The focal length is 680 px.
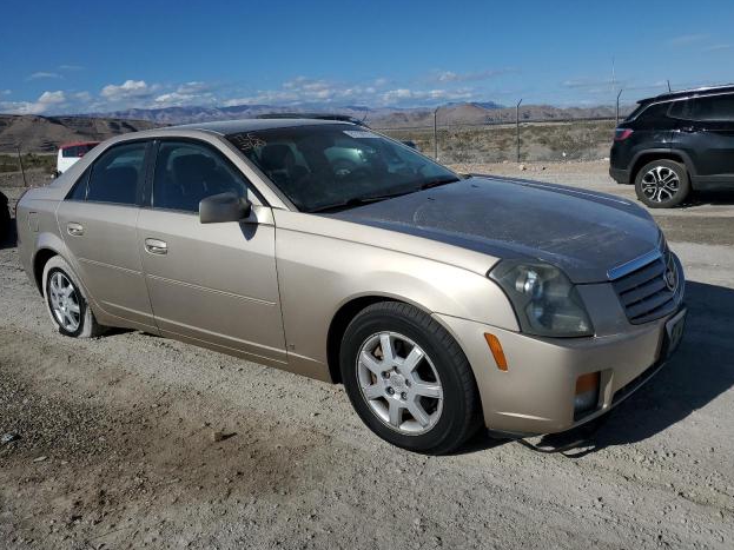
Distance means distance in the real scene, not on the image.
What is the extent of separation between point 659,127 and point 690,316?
6.10m

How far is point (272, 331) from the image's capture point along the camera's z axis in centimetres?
380

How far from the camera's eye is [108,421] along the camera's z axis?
13.3 ft

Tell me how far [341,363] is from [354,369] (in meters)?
0.09

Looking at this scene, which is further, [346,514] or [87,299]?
[87,299]

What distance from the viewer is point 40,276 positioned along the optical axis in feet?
18.7

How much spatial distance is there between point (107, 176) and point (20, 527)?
8.84 feet

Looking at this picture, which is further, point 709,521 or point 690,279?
point 690,279

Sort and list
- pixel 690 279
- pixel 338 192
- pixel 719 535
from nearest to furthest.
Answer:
pixel 719 535, pixel 338 192, pixel 690 279

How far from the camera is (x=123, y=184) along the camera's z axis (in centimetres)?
477

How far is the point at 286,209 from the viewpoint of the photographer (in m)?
3.73

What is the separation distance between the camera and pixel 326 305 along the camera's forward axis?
3.47m

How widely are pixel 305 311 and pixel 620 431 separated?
1712 mm

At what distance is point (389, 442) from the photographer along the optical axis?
3.44m

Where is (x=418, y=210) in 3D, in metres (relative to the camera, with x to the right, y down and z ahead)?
(0.28, -0.35, 3.70)

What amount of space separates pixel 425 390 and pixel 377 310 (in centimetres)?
44

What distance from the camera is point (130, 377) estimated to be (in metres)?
4.68

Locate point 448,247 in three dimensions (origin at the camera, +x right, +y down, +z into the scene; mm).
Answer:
(371, -124, 3094)

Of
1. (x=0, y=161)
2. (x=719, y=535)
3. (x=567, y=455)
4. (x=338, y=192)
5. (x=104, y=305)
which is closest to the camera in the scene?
(x=719, y=535)

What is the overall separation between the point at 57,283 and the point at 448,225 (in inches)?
142

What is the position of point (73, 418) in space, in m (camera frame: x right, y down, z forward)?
(-1.78, 0.87, 4.11)

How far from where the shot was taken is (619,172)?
34.8 feet

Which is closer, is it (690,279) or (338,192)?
(338,192)
